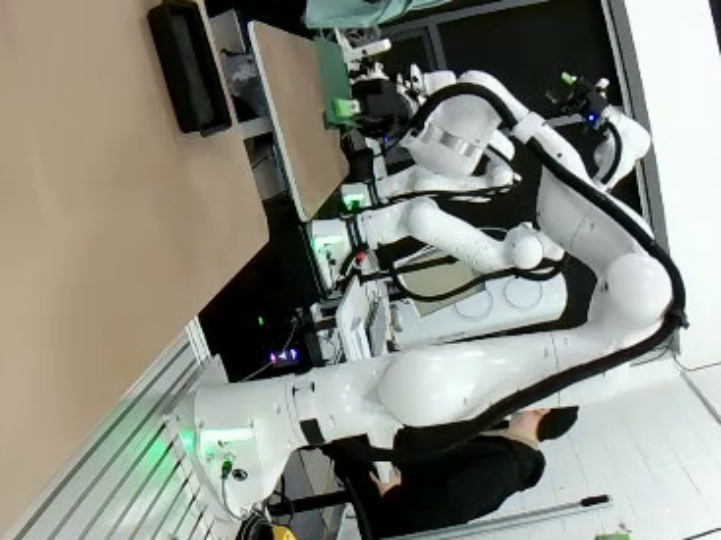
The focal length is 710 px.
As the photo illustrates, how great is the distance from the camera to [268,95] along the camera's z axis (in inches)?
76.75

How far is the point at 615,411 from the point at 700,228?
1471 mm

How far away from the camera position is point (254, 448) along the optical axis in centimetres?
100.0

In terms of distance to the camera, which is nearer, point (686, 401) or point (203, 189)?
point (203, 189)

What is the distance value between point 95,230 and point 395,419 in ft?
1.771

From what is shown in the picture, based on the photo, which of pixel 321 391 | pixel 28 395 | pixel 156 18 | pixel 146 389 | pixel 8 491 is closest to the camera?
pixel 8 491

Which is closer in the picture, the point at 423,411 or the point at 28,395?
the point at 28,395

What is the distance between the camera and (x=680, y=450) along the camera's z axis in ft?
13.334

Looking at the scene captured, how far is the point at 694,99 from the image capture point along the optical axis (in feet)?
14.765

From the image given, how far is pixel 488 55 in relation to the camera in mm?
4793

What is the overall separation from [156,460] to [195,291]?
0.843 ft

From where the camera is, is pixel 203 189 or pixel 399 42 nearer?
pixel 203 189

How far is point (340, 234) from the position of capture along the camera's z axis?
85.42 inches

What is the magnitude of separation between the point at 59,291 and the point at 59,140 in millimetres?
136

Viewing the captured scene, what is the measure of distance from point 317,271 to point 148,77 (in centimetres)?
128.6

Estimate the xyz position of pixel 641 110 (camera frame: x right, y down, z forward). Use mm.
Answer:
(1936, -1152, 4646)

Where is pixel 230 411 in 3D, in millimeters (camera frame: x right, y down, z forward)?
(-188, 201, 1002)

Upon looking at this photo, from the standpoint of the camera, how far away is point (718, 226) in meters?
4.740

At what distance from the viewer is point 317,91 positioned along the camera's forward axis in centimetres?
263.1

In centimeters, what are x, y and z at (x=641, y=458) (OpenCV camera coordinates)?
(177.6, 116.5, 414.3)

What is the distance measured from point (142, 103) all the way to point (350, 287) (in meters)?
1.618

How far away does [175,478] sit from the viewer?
0.916 meters

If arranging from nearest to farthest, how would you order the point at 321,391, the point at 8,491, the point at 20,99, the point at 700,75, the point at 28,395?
the point at 8,491 < the point at 28,395 < the point at 20,99 < the point at 321,391 < the point at 700,75
